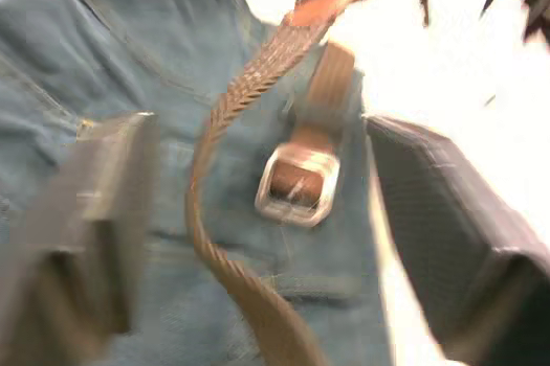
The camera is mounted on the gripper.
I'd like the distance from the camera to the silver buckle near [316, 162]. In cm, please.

~26.0 cm

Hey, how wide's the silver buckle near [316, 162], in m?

~0.045 m

